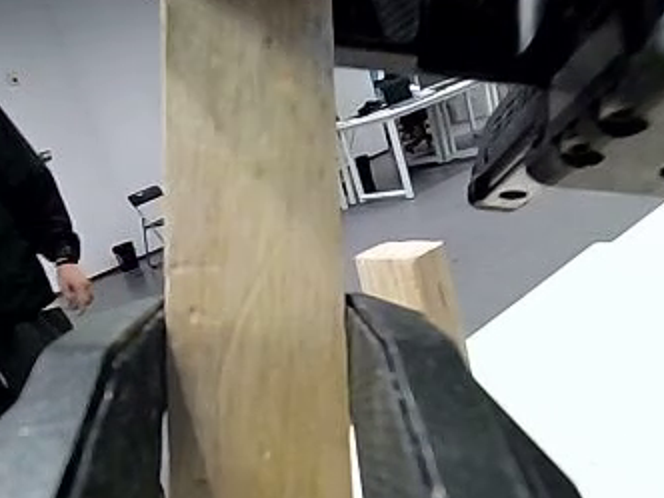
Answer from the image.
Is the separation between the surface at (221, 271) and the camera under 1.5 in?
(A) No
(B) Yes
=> A
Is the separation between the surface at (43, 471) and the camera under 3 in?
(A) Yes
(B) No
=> A
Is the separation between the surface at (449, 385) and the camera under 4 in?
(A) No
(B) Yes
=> B
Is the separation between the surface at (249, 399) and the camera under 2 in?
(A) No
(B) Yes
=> A
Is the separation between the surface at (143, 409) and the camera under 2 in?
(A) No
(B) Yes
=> A
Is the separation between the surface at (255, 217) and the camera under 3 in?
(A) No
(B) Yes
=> A
